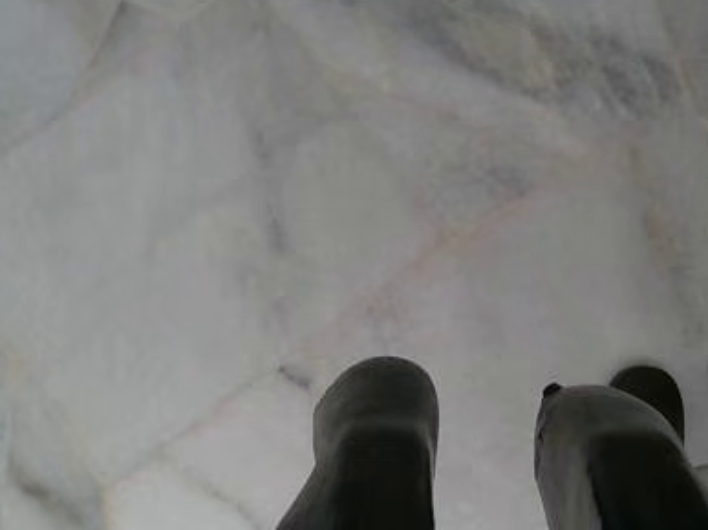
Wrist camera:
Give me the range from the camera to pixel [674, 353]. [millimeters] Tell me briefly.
Seen from the camera, pixel [674, 353] lies at a depth of 635 mm.

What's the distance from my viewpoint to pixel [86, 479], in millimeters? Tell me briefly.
From the viewpoint of this photo, pixel [86, 479] is 719 mm away.

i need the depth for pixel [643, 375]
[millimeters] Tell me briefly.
The camera sees pixel [643, 375] at a depth of 627 mm.

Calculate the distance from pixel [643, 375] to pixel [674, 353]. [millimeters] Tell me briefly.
From pixel [643, 375] to pixel [674, 353] it is 36 mm.

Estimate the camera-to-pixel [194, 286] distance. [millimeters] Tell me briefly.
The distance from the camera to pixel [194, 286] is 719 mm.

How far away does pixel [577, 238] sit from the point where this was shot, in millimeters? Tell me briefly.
Seen from the camera, pixel [577, 238] lies at a depth of 659 mm.

